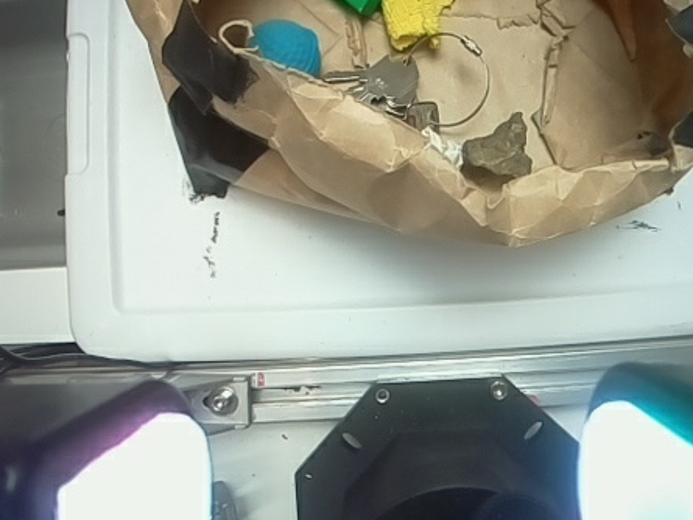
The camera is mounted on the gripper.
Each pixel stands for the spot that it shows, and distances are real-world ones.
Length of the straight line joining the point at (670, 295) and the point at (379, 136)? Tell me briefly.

The distance is about 20.3 cm.

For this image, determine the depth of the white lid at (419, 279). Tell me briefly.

Roughly 28.1 cm.

